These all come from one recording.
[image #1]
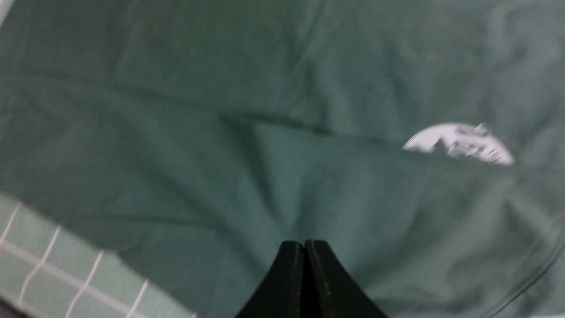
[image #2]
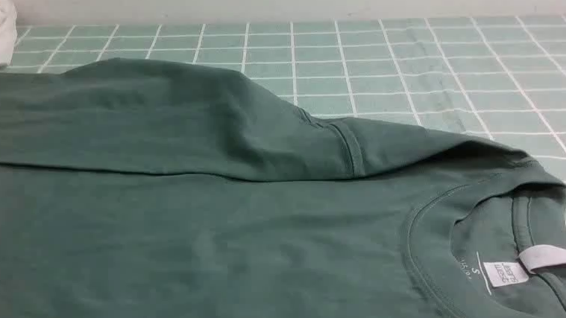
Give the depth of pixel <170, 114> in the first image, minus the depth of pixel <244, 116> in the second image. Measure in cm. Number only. -14.7
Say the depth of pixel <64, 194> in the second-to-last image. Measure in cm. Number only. 35.3
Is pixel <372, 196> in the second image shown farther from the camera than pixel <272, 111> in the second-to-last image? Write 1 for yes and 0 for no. 1
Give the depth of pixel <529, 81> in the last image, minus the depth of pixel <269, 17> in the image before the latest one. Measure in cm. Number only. 24.1
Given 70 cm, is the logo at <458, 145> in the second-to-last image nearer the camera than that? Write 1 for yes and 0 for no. 1
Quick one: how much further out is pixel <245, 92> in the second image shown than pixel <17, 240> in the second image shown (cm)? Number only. 11.6
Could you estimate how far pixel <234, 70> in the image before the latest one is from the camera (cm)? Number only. 35.0
